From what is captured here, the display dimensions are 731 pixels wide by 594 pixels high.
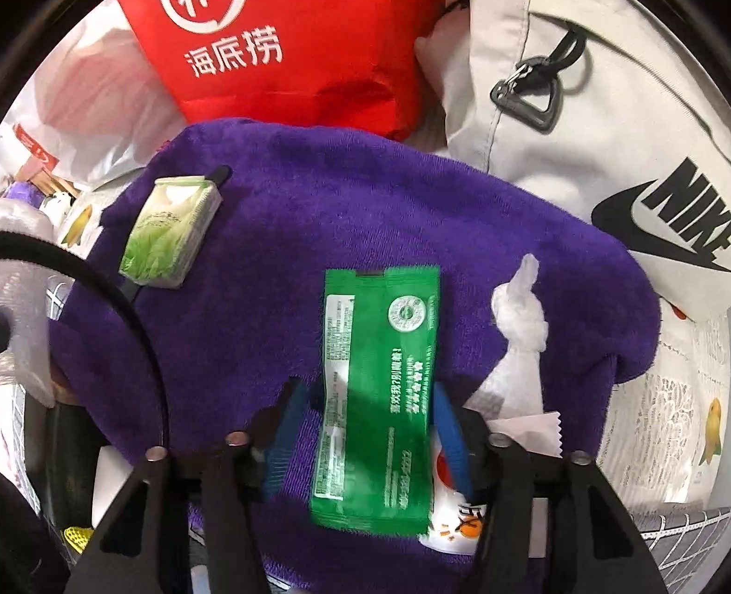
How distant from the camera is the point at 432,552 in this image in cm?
9.1

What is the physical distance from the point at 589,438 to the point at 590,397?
0.71 inches

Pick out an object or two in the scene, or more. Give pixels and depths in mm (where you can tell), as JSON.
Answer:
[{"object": "tissue pack", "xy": [170, 236], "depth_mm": 144}, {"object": "purple towel", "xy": [363, 205], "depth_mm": 162}, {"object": "grey Nike bag", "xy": [595, 133]}]

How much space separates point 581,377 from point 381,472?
0.099 meters

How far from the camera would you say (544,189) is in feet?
0.398

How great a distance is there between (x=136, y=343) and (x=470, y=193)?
22.3cm

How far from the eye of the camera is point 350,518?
0.100 metres

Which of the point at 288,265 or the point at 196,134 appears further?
the point at 196,134

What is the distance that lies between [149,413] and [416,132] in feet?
0.833

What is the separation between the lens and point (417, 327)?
0.430 ft

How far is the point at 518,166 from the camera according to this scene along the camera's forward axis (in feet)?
0.401

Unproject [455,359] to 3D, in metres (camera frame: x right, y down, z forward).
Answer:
(0.042, 0.029, 0.126)

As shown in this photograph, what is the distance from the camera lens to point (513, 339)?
11.2 cm

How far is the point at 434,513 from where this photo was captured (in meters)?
0.095

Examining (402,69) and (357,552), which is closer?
(357,552)

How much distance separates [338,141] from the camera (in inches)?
5.90

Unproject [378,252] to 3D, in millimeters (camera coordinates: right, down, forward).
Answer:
(7, -24, 151)

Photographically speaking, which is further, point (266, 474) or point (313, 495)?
point (313, 495)
